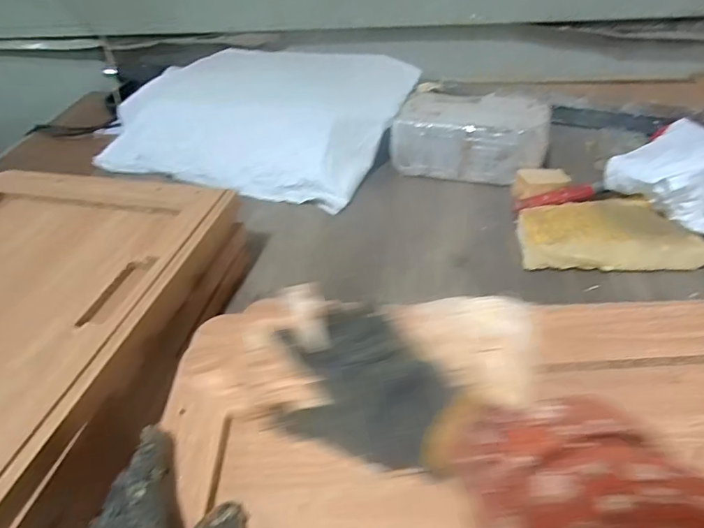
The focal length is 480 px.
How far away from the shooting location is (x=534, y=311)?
41.7cm

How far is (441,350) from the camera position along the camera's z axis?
377 millimetres

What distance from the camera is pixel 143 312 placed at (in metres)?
0.460

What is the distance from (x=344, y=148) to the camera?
757 millimetres

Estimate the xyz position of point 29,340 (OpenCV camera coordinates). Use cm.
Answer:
(-30.9, 7.3, 45.7)

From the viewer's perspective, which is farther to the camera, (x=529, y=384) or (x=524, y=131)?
(x=524, y=131)

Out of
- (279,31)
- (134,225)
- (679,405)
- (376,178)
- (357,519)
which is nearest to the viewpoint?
(357,519)

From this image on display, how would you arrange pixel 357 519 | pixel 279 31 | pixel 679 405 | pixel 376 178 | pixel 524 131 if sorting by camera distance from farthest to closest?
pixel 279 31, pixel 376 178, pixel 524 131, pixel 679 405, pixel 357 519

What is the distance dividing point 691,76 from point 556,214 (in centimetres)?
68.3

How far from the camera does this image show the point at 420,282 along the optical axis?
0.624 metres

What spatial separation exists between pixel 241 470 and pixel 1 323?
30.8 centimetres

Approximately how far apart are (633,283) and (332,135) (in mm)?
470

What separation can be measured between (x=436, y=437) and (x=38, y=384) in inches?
13.54

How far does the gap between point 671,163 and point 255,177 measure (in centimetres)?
59.2

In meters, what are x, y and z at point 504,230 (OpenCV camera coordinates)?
(0.215, -0.047, 0.672)

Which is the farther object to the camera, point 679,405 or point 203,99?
point 203,99

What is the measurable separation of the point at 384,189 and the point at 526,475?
58.4 cm

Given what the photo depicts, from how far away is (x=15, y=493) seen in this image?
346mm

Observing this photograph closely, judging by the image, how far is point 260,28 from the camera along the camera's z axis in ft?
3.534

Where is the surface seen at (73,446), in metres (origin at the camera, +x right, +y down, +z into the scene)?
(-0.230, 0.151, 0.394)

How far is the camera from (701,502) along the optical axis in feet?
0.690

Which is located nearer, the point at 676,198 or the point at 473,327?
the point at 473,327

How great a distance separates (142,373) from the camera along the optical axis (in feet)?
1.564
